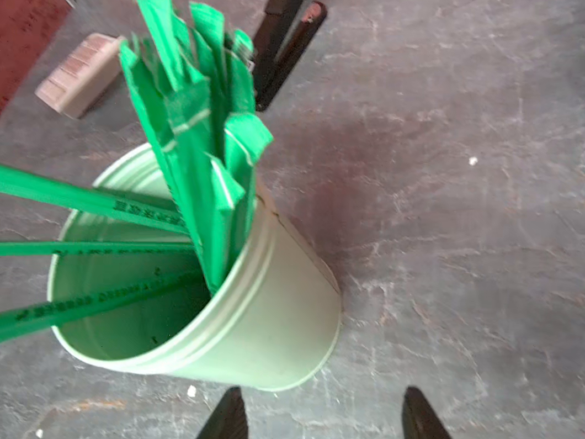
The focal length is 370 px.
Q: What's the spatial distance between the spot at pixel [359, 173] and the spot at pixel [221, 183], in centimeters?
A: 22.2
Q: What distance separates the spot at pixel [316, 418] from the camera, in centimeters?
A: 26.6
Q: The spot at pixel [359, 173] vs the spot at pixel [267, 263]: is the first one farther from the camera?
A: Yes.
